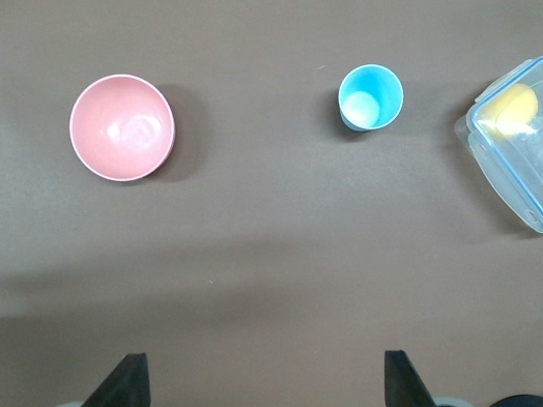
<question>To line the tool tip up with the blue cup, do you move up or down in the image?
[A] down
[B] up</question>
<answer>[B]</answer>
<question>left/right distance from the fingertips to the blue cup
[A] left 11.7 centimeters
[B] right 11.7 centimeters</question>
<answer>[B]</answer>
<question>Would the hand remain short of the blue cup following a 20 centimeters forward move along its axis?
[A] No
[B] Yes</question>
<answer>[B]</answer>
